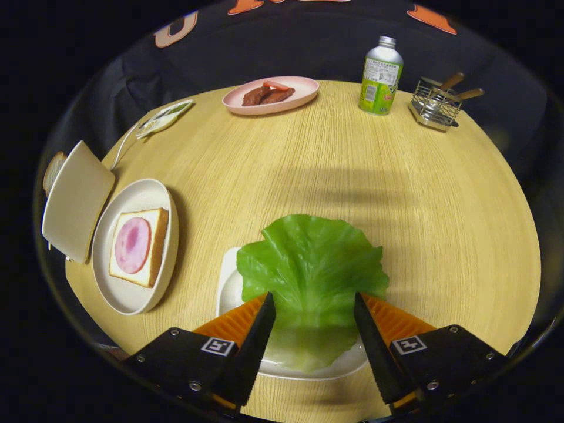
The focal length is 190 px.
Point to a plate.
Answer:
[110, 288]

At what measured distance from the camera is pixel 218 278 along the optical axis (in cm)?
17.6

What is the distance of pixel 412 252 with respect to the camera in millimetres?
155

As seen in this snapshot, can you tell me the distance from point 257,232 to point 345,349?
149mm

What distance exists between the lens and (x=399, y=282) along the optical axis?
0.470 ft

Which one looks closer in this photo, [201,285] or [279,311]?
[279,311]

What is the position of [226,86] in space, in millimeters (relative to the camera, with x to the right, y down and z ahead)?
(-240, -543, 566)

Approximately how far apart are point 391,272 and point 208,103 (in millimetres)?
577

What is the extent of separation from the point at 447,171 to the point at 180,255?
0.375 meters

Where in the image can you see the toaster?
[75, 200]

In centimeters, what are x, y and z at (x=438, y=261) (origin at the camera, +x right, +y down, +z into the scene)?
(15.7, 5.9, 14.2)

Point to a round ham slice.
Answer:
[133, 244]

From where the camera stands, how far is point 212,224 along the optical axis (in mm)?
211

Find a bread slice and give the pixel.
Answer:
(53,170)

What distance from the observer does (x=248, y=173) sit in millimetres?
243

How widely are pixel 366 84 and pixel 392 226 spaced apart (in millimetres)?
263

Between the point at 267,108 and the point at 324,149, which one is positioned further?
the point at 267,108

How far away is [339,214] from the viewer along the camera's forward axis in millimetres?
191

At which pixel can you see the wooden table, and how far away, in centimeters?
(345, 170), 22.1 centimeters

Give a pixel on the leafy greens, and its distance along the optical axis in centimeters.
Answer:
(313, 270), 13.8 centimeters

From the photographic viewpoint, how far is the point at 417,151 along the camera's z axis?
0.220m

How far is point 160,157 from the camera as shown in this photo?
315 millimetres

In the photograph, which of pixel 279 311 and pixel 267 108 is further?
pixel 267 108
